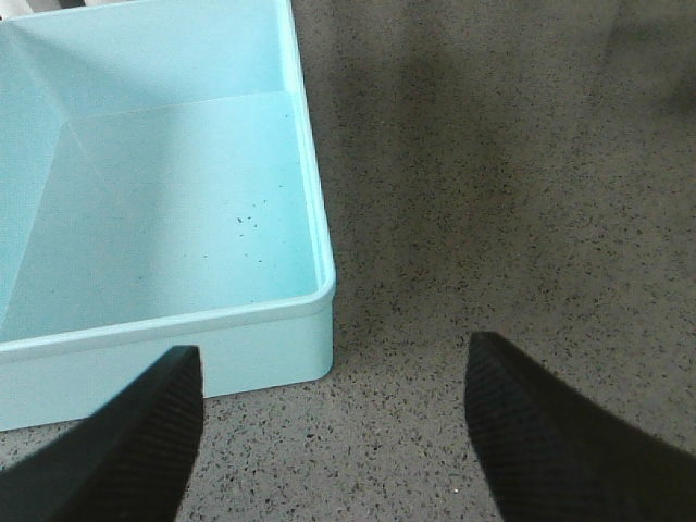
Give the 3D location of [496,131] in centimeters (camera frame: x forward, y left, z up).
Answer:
(45.5, -12.6, 9.0)

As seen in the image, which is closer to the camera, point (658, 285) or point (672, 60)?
point (658, 285)

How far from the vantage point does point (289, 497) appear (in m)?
0.286

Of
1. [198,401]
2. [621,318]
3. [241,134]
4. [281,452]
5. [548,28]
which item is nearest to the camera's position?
[198,401]

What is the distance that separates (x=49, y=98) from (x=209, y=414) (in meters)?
0.337

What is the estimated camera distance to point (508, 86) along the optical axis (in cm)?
49.1

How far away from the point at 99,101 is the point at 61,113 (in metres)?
0.037

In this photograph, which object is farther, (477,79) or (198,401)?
(477,79)

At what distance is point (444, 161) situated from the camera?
0.437 meters

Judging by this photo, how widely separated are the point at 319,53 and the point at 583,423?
52.0 cm

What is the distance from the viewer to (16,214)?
40.7 centimetres

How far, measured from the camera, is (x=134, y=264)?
389 mm

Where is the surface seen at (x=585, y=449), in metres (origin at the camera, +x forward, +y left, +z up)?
(0.072, -0.032, -0.028)

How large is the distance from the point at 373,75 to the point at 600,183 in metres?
0.231

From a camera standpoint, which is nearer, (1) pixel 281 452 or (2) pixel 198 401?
(2) pixel 198 401

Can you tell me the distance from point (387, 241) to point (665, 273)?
0.185m

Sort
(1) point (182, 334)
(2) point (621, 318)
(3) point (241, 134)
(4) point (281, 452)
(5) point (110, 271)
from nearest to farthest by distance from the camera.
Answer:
(1) point (182, 334) < (4) point (281, 452) < (2) point (621, 318) < (5) point (110, 271) < (3) point (241, 134)

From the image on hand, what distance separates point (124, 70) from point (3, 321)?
0.235 m

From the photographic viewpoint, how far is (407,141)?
456 mm

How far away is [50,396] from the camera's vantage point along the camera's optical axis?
0.285 m

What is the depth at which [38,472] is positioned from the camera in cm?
6.9

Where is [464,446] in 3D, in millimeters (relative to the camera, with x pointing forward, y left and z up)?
(296, -64, -116)

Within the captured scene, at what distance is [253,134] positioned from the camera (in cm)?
47.3
